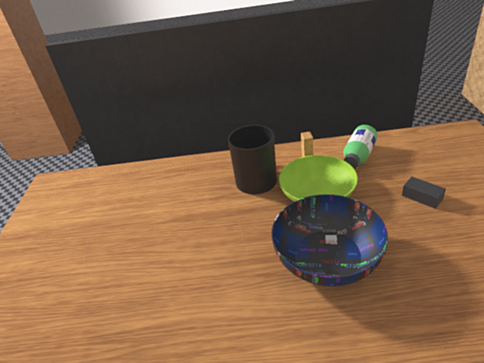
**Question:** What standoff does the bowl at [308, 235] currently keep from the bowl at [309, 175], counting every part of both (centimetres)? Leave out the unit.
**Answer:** 1.1

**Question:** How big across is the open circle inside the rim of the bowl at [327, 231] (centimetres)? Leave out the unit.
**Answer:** 16.8

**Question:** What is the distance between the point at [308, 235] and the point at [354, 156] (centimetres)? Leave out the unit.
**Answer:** 20.5

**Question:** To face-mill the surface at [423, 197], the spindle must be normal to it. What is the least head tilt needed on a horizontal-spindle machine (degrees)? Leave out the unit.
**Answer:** 1

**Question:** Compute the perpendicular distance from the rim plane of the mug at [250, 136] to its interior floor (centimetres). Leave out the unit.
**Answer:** 10.6

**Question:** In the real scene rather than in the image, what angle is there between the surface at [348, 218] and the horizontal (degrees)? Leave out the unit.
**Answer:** 51

